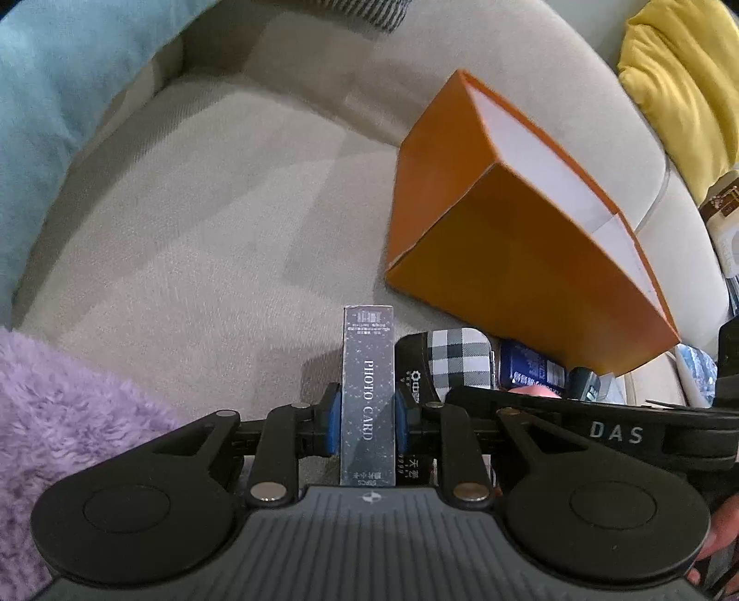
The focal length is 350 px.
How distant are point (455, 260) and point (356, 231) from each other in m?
0.081

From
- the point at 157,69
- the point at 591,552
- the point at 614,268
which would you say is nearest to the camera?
the point at 591,552

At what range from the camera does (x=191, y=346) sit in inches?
6.17

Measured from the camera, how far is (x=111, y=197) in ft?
0.539

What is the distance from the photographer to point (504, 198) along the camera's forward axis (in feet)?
0.518

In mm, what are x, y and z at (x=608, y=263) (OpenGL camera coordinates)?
(146, 27, -174)

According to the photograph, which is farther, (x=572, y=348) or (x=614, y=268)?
(x=572, y=348)

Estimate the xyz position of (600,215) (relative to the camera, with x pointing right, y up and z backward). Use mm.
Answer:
(292, 117, -356)

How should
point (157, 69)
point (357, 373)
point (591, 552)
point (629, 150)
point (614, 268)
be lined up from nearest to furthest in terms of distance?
point (591, 552) < point (357, 373) < point (614, 268) < point (157, 69) < point (629, 150)

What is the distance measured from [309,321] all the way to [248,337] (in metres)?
0.037

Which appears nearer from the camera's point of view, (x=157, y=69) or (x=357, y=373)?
(x=357, y=373)

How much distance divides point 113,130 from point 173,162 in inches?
3.38

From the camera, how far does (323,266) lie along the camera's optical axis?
0.217 metres

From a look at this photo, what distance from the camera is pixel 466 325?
249 mm

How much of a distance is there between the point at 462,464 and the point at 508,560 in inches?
1.07

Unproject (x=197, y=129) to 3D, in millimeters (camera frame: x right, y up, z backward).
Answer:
(-140, 143, -221)

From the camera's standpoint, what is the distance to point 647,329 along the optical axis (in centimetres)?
21.8

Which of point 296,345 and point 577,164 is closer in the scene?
point 296,345

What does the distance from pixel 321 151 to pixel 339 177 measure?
0.035 m

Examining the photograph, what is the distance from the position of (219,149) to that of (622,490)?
0.287m

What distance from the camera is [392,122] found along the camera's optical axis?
1.119ft

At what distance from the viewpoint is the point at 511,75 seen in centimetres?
30.5

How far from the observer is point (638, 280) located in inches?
11.85
